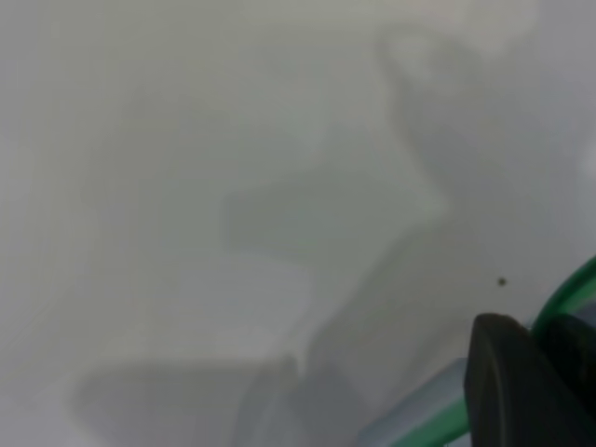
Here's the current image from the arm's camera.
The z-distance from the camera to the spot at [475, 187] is 30.6 centimetres.
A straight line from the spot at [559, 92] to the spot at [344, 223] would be 15.3 centimetres long.
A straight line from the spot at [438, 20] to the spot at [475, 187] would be 10.2 centimetres long.
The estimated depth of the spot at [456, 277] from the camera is 29.1 centimetres.
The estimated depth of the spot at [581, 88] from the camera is 33.4 centimetres.
